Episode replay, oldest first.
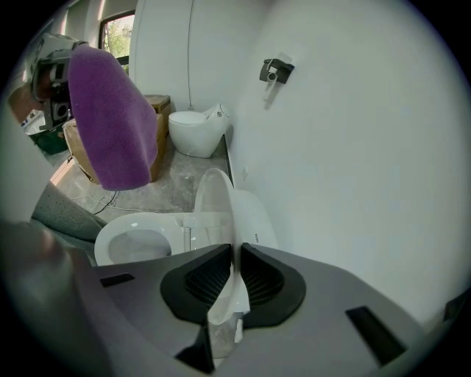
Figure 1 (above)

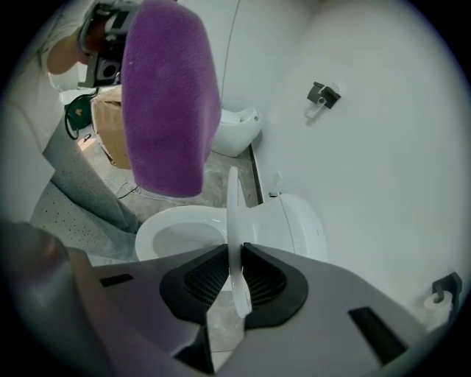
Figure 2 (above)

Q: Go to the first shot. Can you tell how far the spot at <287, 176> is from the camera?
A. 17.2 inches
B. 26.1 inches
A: A
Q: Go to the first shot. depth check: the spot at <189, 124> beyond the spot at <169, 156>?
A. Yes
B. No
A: B
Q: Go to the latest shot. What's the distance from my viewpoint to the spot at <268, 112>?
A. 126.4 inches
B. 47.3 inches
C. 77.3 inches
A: B
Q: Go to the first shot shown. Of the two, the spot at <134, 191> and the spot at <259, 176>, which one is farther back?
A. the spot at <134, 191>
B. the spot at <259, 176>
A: A
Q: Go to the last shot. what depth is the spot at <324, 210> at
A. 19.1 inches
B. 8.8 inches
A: A
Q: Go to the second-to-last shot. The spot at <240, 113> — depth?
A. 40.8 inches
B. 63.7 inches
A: A
